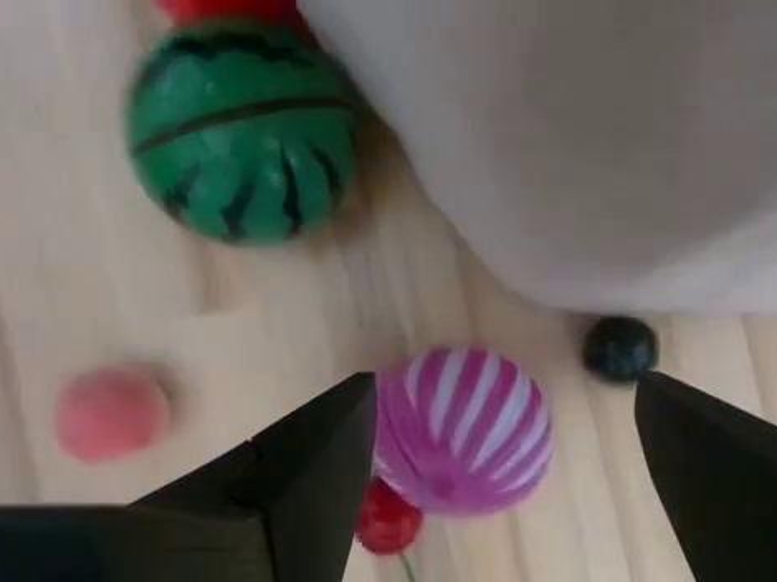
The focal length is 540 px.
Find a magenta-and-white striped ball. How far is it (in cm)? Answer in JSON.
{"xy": [463, 432], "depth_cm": 14.4}
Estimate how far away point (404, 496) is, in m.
0.155
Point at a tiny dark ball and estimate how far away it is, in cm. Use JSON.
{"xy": [620, 349], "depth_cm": 16.9}
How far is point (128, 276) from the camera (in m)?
0.188
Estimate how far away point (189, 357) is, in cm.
18.8
